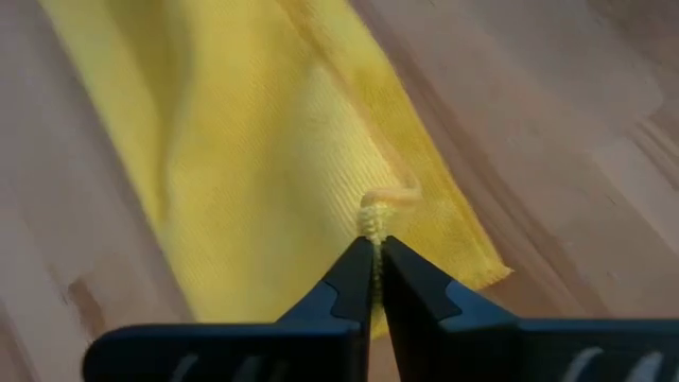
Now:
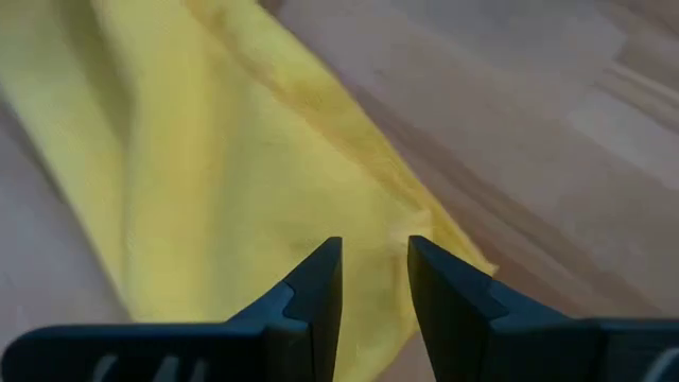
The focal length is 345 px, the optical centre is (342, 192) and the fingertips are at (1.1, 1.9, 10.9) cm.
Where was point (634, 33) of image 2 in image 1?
[671, 98]
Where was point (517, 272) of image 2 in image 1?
[522, 275]
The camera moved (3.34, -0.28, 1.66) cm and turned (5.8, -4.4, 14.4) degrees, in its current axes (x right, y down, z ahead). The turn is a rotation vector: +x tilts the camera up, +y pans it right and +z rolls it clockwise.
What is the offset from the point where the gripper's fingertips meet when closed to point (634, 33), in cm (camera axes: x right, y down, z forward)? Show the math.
Same point in image 1: (671, 98)
Lens distortion: small
Without the rotation = (671, 98) rotated by (-5.8, 4.4, -14.4) degrees = (680, 44)
Parallax in x = 680 - 634 = 46 px
Pixels from centre = 680 - 342 = 338 px
Depth = (focal length × move right - pixels from centre × move ahead) / parallax = (345 × 3.34 - 338 × 1.66) / 46 = (1152.3 - 561.08) / 46 = 591.22 / 46 = 12.9 cm
Right of the camera ≈ 11.1 cm
Down from the camera ≈ -6.0 cm
Offset = (right, down, depth) - fingertips = (11.1, -6.0, 12.9) - (1.1, 1.9, 10.9) = (10.0, -7.9, 2.0) cm
Is that point where the fingertips would close? no
